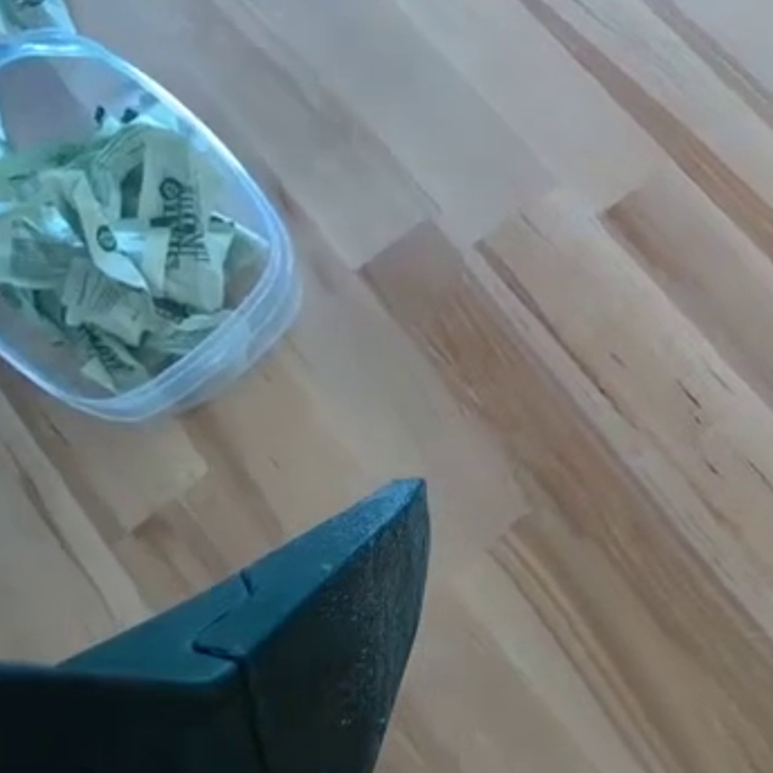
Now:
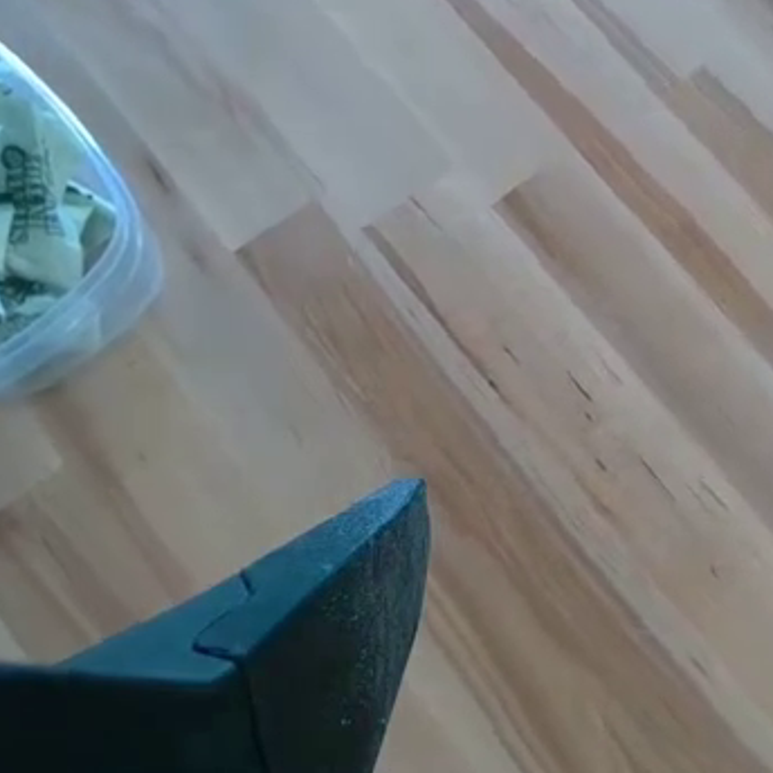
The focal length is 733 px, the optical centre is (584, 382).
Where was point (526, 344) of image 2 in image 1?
[634, 352]
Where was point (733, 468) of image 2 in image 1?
out of view
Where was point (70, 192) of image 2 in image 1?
[214, 220]
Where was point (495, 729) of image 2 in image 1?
[616, 727]
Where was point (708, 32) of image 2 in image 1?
out of view
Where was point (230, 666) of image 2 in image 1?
on the gripper
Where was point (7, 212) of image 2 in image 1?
[165, 239]
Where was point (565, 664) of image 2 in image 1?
[682, 664]
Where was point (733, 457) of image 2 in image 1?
out of view
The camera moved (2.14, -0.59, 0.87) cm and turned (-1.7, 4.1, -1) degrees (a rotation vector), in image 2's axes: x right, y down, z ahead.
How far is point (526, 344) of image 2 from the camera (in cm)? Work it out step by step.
In image 1: (634, 352)
Lens distortion: small
Without the rotation = (634, 352) rotated by (1.7, -4.1, 1) degrees = (582, 331)
Shift in x = 582 − 526 = 56 px
Pixels from centre = 582 − 584 = -2 px
Depth = (focal length × move right − pixels from centre × move ahead) ÷ shift = (733 × 2.14 − (-2) × 0.87) ÷ 56 = (1568.62 − (-1.74)) ÷ 56 = 1570.36 ÷ 56 = 28.0 cm
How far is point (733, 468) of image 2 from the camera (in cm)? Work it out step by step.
In image 1: out of view, so can't triangulate
Depth ≈ 27.9 cm
